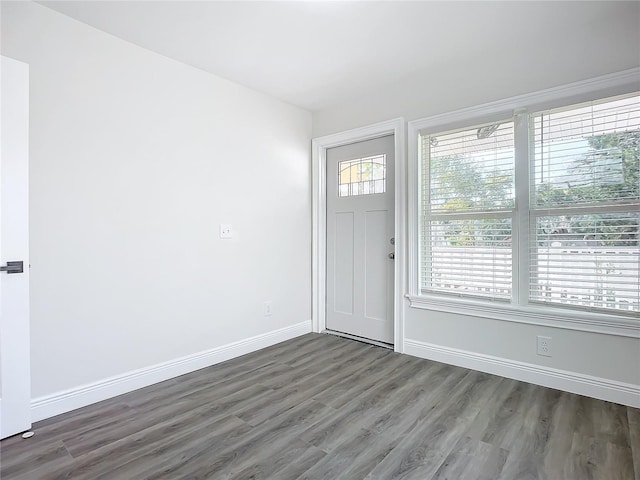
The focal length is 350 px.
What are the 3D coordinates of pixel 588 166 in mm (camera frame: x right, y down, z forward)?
(1809, -495, 2365)

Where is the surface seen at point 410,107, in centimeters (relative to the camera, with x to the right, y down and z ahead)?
(82, -120, 317)

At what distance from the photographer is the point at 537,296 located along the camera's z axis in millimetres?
2570

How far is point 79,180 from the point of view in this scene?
225 centimetres

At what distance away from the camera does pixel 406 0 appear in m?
2.08

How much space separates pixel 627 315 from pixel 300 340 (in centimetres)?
263

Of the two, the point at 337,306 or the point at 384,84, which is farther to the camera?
the point at 337,306

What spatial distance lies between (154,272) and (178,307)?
35cm

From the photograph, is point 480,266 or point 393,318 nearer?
point 480,266

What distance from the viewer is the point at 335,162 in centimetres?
387

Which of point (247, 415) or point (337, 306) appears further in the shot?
point (337, 306)

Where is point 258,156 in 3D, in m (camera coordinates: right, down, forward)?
(-0.59, -0.80, 3.37)

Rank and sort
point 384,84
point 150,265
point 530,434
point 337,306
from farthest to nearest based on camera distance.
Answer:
point 337,306, point 384,84, point 150,265, point 530,434

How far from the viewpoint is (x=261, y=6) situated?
6.97 feet

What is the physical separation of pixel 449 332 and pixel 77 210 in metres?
2.90

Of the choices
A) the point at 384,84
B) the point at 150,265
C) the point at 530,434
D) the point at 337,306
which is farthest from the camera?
the point at 337,306

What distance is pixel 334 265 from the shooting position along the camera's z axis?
3.88 metres

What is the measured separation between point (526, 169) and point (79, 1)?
311 centimetres

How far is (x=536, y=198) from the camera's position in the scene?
2564 millimetres

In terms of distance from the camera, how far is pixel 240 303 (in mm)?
3225

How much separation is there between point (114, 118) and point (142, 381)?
6.13 ft

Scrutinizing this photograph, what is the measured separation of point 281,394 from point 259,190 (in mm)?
1844

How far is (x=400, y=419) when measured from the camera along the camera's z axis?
6.87ft
